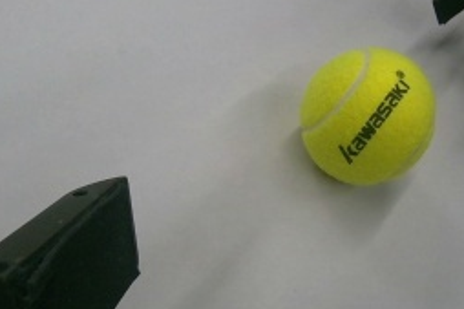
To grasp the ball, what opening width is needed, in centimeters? Around 6.1 cm, I'd say.
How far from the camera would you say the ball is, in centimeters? 17.0 cm or so.
